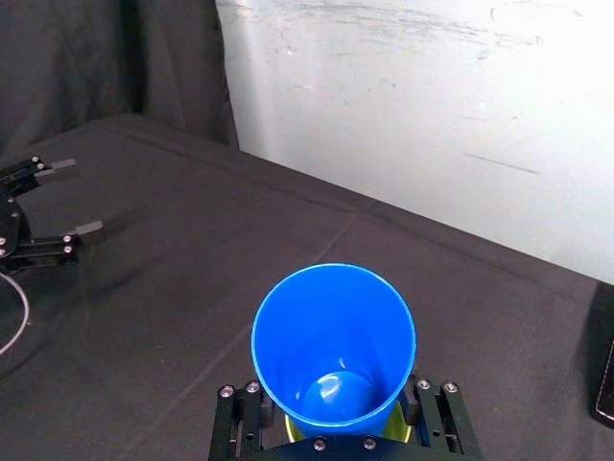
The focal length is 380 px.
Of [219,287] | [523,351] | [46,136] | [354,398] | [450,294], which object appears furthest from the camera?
[46,136]

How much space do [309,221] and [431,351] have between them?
0.694 ft

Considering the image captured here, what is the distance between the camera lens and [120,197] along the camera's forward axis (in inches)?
20.82

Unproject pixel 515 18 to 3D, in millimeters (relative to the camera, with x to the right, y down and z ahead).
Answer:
(279, -296, 509)

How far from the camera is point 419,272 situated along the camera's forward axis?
0.389 metres

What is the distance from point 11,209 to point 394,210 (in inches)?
15.01

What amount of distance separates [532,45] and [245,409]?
0.593m

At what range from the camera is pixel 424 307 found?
355 millimetres

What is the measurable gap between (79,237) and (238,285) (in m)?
0.151

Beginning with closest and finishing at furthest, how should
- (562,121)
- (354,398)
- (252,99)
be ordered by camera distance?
(354,398)
(562,121)
(252,99)

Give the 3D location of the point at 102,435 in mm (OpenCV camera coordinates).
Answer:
(-156, 149, 281)

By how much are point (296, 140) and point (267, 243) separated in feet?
1.751

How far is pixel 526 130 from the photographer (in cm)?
57.6

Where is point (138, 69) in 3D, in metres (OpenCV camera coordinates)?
(-0.350, -0.339, 0.762)

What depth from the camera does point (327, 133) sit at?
0.836 m

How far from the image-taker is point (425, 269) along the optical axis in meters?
0.391

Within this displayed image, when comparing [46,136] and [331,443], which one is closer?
[331,443]

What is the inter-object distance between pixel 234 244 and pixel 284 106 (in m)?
0.538

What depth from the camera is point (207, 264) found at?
415mm

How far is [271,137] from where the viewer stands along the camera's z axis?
963mm

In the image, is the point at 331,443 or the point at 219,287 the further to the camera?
the point at 219,287

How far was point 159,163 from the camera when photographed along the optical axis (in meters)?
0.597

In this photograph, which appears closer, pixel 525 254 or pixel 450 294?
pixel 450 294
